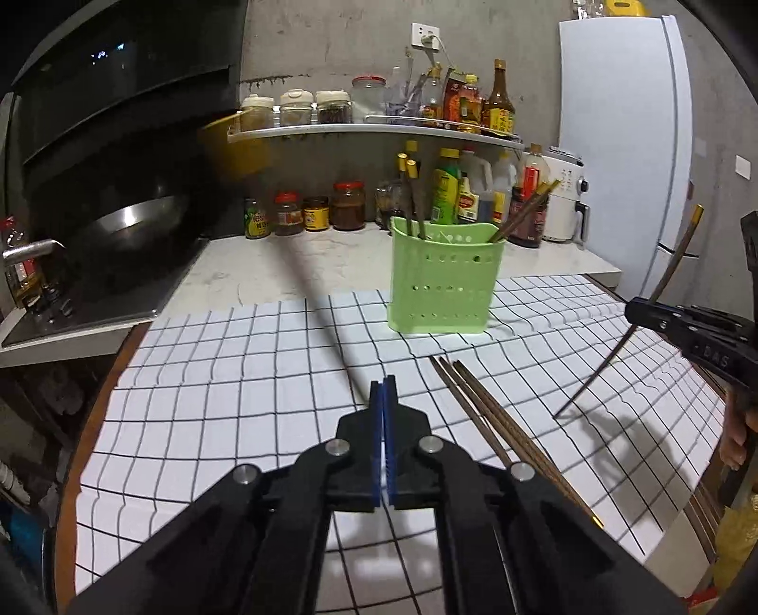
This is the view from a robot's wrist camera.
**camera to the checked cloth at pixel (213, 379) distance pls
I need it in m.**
0.291 m

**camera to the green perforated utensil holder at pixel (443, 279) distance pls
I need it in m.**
0.343 m

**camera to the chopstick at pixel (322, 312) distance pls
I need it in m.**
0.417 m

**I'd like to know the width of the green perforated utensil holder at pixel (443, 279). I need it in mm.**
133 mm

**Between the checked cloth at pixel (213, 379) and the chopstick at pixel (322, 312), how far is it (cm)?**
18.3 cm

